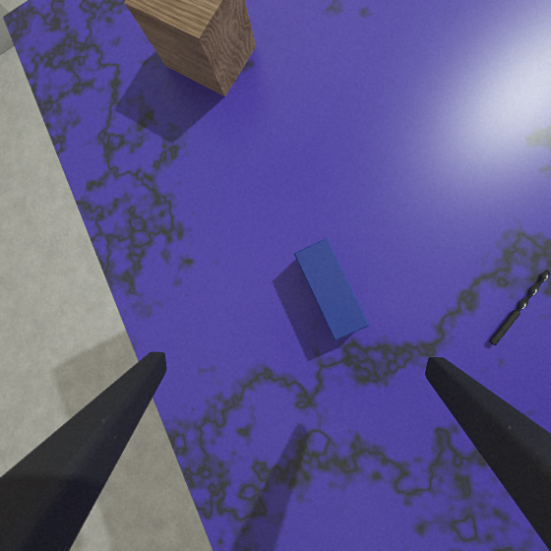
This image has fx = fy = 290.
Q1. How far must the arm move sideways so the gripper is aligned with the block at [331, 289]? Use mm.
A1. 25 millimetres right

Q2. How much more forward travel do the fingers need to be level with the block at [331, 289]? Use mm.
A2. 65 millimetres

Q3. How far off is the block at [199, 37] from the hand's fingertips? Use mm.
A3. 195 millimetres

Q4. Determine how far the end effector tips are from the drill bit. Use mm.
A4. 156 millimetres

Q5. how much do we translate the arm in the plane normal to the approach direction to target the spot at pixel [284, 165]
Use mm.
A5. 2 millimetres left, 82 millimetres up

